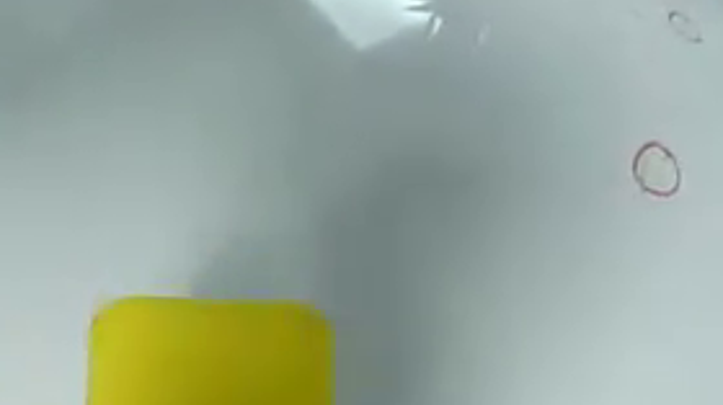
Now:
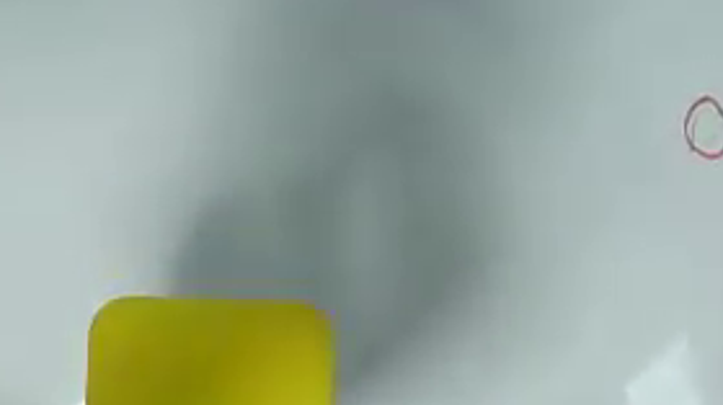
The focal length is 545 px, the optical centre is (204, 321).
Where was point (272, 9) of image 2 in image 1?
[254, 94]
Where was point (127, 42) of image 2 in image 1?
[132, 122]
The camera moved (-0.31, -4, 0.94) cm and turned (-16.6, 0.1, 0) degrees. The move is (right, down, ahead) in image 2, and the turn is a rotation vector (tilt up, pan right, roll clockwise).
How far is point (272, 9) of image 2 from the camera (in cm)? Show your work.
Match in image 1: (254, 94)
Lens distortion: too large to triangulate
Depth: about 16.0 cm
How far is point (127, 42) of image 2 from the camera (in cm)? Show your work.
Match in image 1: (132, 122)
Lens distortion: too large to triangulate
Depth: about 16.2 cm
